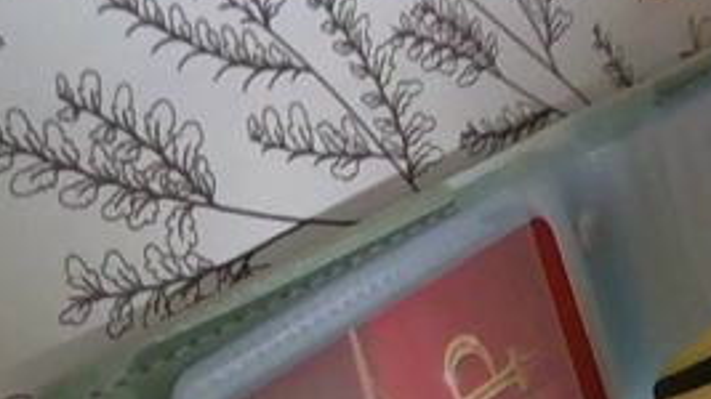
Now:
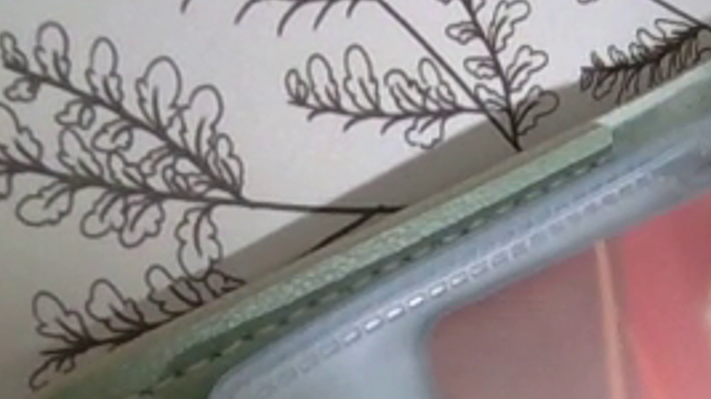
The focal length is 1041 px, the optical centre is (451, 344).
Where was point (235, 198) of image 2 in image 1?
[208, 202]
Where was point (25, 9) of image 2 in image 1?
[74, 60]
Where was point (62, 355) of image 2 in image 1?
[83, 301]
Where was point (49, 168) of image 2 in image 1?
[82, 169]
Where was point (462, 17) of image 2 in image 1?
[372, 89]
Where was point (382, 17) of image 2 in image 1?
[315, 84]
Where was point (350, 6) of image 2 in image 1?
[293, 75]
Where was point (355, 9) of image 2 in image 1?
[297, 77]
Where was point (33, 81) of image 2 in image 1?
[76, 108]
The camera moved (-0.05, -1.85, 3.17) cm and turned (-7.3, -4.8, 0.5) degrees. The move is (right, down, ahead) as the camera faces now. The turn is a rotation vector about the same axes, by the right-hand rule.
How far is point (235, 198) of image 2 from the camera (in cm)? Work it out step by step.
Same point in image 1: (208, 202)
Lens distortion: small
Without the rotation = (208, 202) rotated by (7.3, 4.8, -0.5) degrees = (292, 69)
Shift in y = 69 − 198 = -129 px
Pixels from centre = 69 − 344 = -275 px
Depth = (focal length × move down − pixels from centre × move ahead) / shift = (1041 × (-1.85) − (-275) × 3.17) / (-129) = (-1925.85 − (-871.75)) / (-129) = -1054.1 / (-129) = 8.2 cm
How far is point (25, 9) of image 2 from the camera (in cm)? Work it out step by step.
Same point in image 1: (74, 60)
Lens distortion: small
Without the rotation = (74, 60) rotated by (7.3, 4.8, -0.5) degrees = (153, -76)
Shift in x = 153 − 25 = 128 px
Pixels from centre = 153 − 451 = -298 px
Depth = (focal length × move right − pixels from centre × move ahead) / shift = (1041 × (-0.05) − (-298) × 3.17) / 128 = (-52.05 − (-944.66)) / 128 = 892.61 / 128 = 7.0 cm
